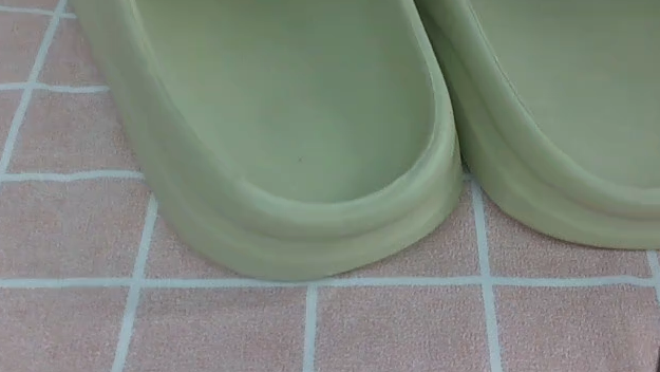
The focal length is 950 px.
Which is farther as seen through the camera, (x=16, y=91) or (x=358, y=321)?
(x=16, y=91)

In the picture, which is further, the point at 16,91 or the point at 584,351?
the point at 16,91

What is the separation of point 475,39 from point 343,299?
86 millimetres

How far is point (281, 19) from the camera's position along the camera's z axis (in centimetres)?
32.7

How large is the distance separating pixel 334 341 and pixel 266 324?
0.020 meters

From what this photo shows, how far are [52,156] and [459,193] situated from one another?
0.136 m

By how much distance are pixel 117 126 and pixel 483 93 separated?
12.6 centimetres

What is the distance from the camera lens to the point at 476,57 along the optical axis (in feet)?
0.923

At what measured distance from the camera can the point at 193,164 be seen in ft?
0.852

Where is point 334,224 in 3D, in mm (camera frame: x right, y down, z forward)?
(1, 11, 261)

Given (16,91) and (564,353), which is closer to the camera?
(564,353)

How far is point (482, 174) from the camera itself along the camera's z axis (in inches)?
11.72

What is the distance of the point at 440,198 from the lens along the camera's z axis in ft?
0.933

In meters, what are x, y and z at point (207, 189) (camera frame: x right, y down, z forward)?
(-0.034, 0.001, 0.262)

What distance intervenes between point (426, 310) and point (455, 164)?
0.158 ft

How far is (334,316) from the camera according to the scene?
0.899 feet

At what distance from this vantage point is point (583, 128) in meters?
0.308

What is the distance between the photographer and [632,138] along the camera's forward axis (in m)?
0.305

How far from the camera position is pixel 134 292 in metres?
0.282

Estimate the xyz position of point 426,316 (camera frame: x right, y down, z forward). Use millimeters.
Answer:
(28, 37, 273)

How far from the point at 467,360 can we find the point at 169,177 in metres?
0.098
